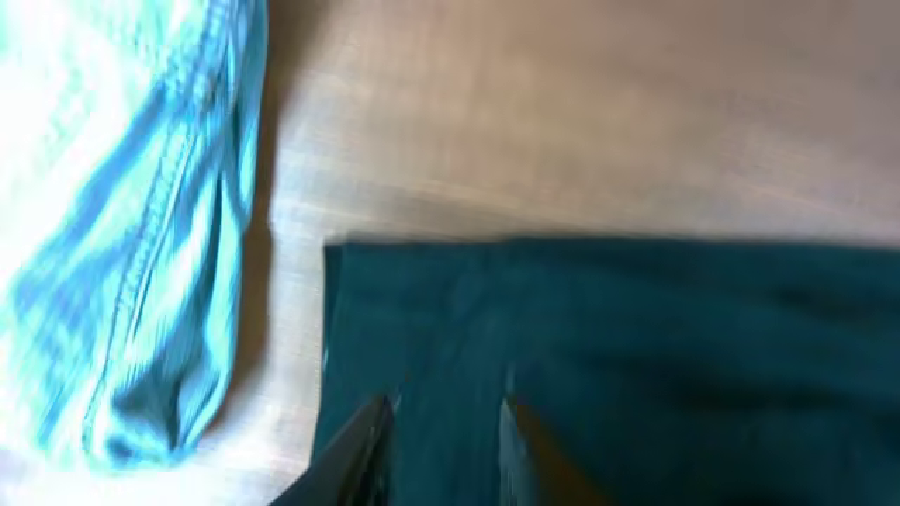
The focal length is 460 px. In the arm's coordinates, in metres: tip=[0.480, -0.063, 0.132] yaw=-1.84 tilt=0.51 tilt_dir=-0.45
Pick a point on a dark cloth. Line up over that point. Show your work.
Dark cloth: pixel (634, 367)
Spot straight below the gripper: (422, 330)
Offset right in the image ~ 0.114 m
Offset up in the image ~ -0.021 m
Image right, in the arm's axes = (cos(yaw), sin(yaw)) = (cos(-1.84), sin(-1.84)) = (-0.266, -0.964)
Image up, in the arm's axes = (-sin(yaw), cos(yaw)) = (0.964, -0.266)
Move = offset right * image right + offset up * image up = 0.114 * (-0.266, -0.964) + (-0.021) * (0.964, -0.266) = (-0.051, -0.104) m
Target = tip + move = (0.480, -0.063) + (-0.051, -0.104) = (0.429, -0.167) m
Length of the move = sqrt((-0.051)**2 + (-0.104)**2) = 0.116 m
Lined up already (within 0.02 m)? 0.116 >= 0.02, so no
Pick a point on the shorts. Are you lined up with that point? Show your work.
Shorts: pixel (127, 241)
Spot straight below the gripper: (422, 330)
Offset right in the image ~ -0.124 m
Offset up in the image ~ 0.042 m
Image right, in the arm's axes = (cos(yaw), sin(yaw)) = (cos(-1.84), sin(-1.84)) = (-0.266, -0.964)
Image up, in the arm's axes = (-sin(yaw), cos(yaw)) = (0.964, -0.266)
Move = offset right * image right + offset up * image up = -0.124 * (-0.266, -0.964) + 0.042 * (0.964, -0.266) = (0.073, 0.108) m
Target = tip + move = (0.480, -0.063) + (0.073, 0.108) = (0.553, 0.045) m
Length of the move = sqrt(0.073**2 + 0.108**2) = 0.130 m
Lined up (within 0.02 m)? 0.130 >= 0.02, so no
